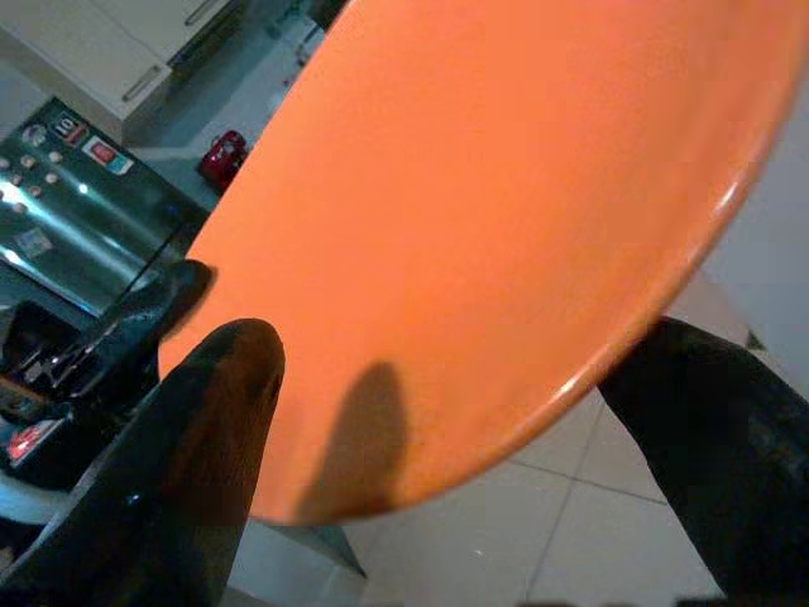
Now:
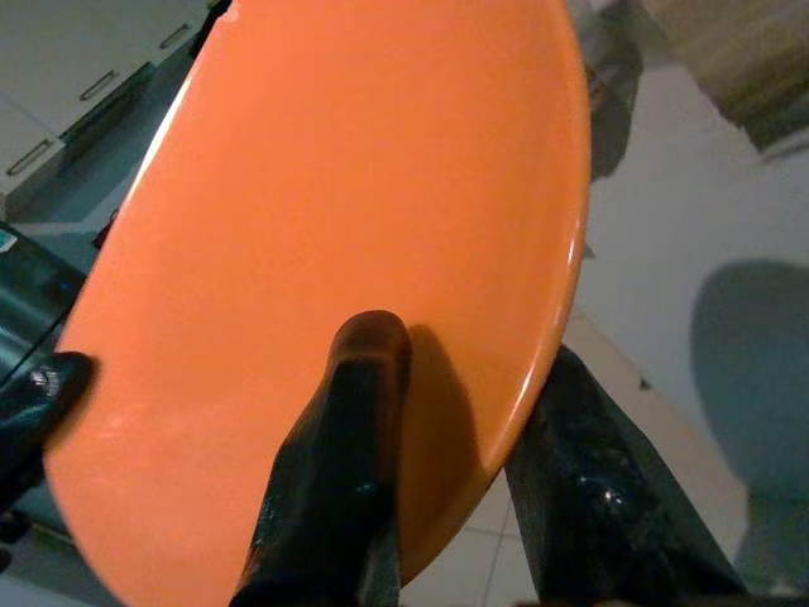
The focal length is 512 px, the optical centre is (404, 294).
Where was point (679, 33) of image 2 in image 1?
out of view
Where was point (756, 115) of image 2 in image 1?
out of view
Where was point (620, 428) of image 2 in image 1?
on the gripper
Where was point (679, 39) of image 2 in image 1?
out of view
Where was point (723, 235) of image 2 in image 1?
out of view
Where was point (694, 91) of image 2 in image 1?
out of view
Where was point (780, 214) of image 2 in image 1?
out of view
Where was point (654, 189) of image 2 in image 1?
out of view
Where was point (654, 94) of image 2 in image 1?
out of view
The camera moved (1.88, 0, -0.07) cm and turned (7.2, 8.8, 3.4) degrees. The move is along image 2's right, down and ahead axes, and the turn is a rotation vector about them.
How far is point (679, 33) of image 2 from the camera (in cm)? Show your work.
In image 1: out of view, so can't triangulate
Depth by eye ≈ 29.2 cm
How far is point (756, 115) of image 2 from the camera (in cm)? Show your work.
In image 1: out of view, so can't triangulate
Depth by eye ≈ 31.1 cm
